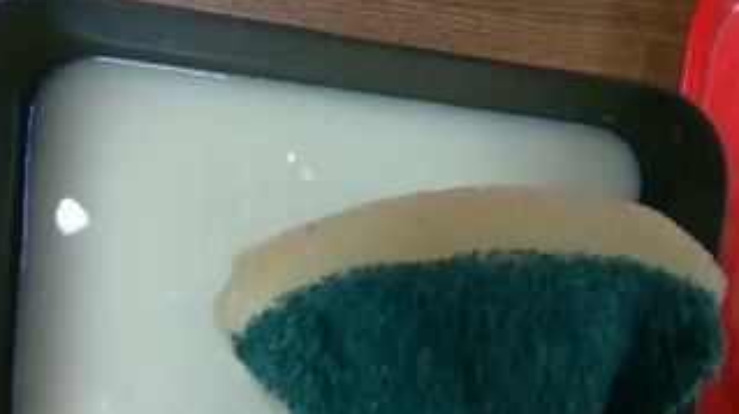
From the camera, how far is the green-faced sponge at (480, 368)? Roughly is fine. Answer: 7cm
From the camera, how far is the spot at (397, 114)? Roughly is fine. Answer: 22cm
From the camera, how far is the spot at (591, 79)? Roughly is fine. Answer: 18cm
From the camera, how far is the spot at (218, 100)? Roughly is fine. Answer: 22cm
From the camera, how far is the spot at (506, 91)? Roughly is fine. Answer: 20cm
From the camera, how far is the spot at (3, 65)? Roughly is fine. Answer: 19cm
